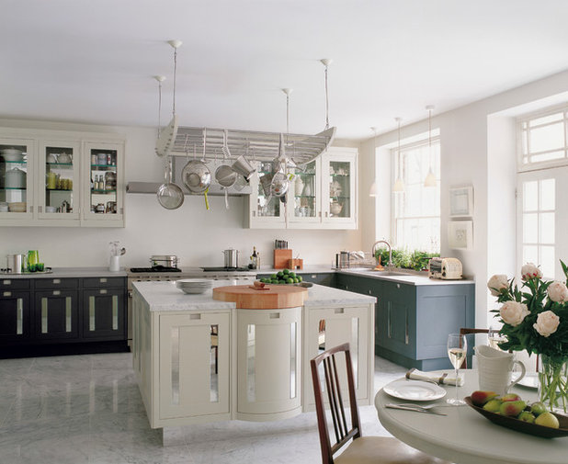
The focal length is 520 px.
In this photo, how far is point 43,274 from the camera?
5691 mm

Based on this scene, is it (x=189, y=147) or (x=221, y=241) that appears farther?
(x=221, y=241)

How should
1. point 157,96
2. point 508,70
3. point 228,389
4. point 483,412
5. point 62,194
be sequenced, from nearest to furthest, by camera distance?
point 483,412, point 228,389, point 508,70, point 157,96, point 62,194

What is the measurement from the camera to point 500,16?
322 centimetres

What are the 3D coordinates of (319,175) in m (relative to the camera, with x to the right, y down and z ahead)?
(0.47, -0.75, 6.86)

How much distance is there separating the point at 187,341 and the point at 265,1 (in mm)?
2117

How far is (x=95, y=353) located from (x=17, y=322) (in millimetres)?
880

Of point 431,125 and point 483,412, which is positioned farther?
point 431,125

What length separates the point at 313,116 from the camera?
588cm

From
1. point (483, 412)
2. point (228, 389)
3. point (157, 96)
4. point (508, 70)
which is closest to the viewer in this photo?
point (483, 412)

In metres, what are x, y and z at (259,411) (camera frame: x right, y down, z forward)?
(-0.16, 1.17, 3.39)

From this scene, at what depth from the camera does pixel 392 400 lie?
1949 mm

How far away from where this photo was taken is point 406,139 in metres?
6.39

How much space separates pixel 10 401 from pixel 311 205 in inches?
161

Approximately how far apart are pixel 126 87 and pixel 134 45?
3.70 feet

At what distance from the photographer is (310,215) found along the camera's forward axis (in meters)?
6.85

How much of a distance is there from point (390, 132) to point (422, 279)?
2.23 m

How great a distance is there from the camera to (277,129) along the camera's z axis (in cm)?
653

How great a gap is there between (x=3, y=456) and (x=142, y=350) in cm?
110

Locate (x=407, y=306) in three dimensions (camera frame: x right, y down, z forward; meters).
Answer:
(1.23, 0.74, 5.17)

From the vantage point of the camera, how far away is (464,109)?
537cm

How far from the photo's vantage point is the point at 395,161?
6.98 meters

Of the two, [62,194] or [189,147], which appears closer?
[189,147]
